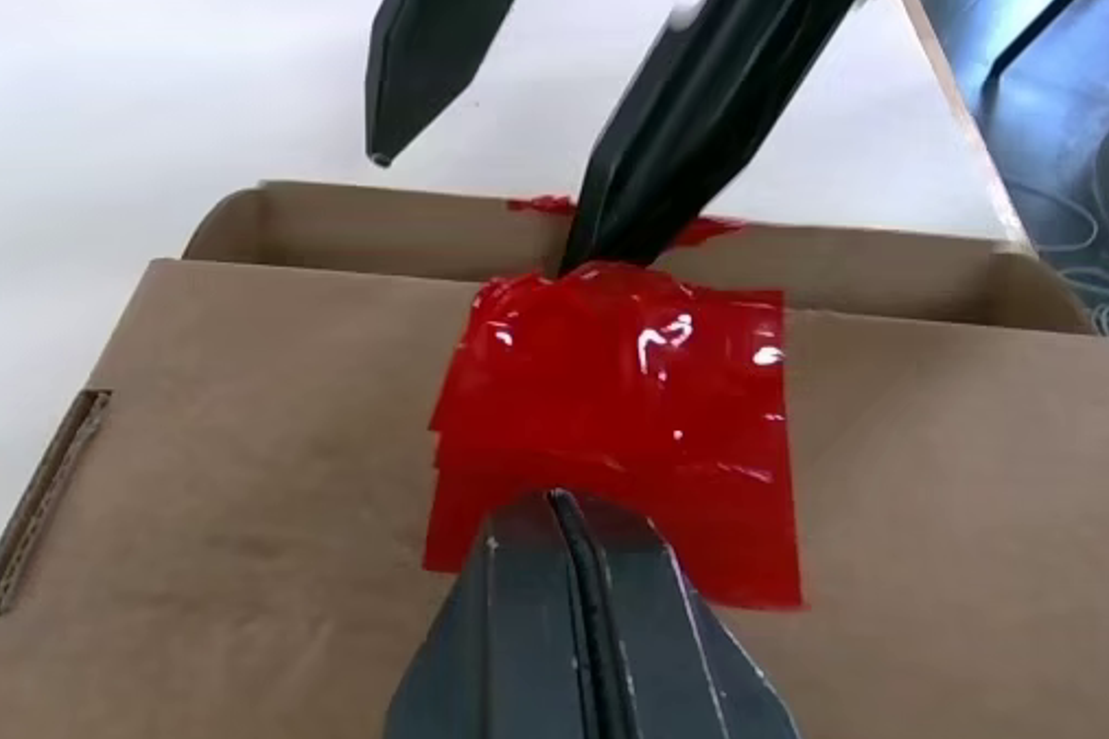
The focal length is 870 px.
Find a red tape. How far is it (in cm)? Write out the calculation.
Pixel: (624, 383)
Edges: (438, 406), (785, 448)
Size in pixels = √((785 - 438)² + (448 - 406)²) = 350 px
Actual size ≈ 4.5 cm
Depth = focal length · actual size / size in pixels = 870 · 4.5 / 350 = 11.2 cm
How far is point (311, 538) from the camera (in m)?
0.11
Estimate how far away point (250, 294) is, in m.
0.13
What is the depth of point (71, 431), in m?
0.12
